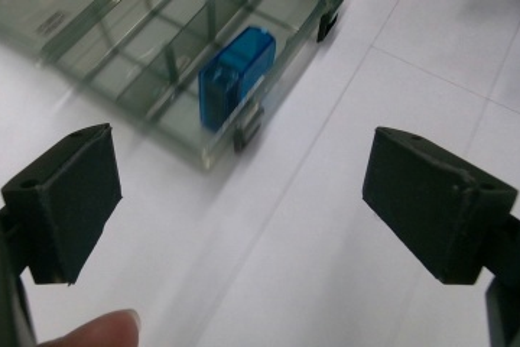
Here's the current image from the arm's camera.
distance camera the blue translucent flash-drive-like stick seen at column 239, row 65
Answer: Looks like 18.0 cm.
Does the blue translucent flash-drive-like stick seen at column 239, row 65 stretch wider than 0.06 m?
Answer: No
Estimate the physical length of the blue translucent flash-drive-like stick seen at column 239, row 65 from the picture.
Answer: I'd say 6.2 cm.
